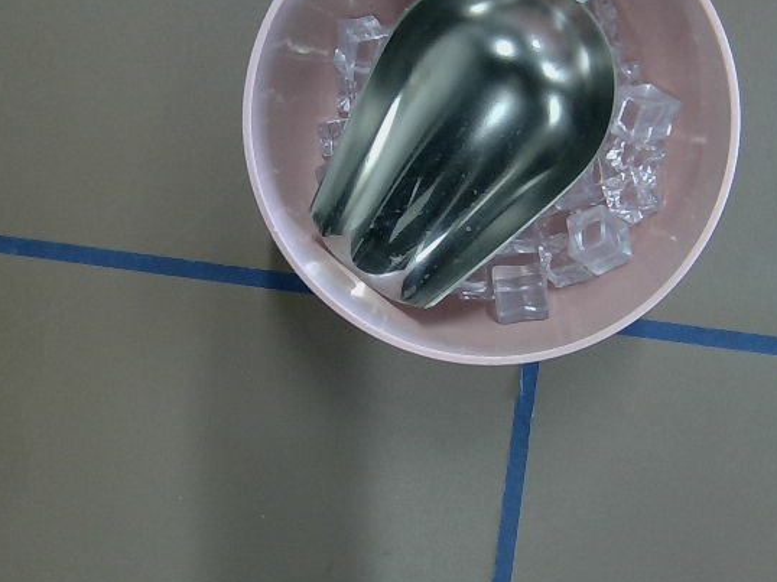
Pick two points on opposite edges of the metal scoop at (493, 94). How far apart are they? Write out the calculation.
Physical span ≈ 9.7 cm
Opposite edges: (389, 41), (597, 148)
Span in pixels = √((597 − 389)² + (148 − 41)²) = 234 px
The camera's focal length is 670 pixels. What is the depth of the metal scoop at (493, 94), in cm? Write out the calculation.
Depth = focal length × physical span ÷ span in pixels = 670 × 9.7 ÷ 234 = 27.8 cm
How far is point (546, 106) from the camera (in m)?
0.274
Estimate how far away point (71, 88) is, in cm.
37.2
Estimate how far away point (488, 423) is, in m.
0.365
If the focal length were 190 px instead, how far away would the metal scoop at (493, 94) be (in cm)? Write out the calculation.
Depth = focal length × physical span ÷ span in pixels = 190 × 9.7 ÷ 234 = 7.9 cm
